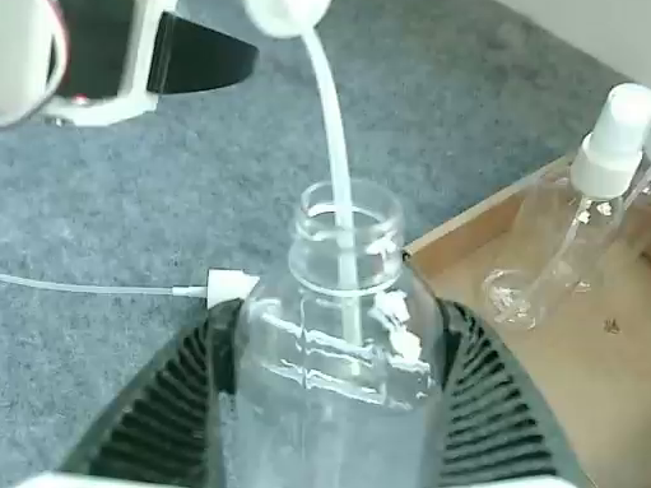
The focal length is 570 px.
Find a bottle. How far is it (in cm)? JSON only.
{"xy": [568, 217], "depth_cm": 24.1}
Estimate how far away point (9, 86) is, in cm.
13.8
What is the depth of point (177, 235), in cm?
31.6
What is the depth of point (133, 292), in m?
0.283
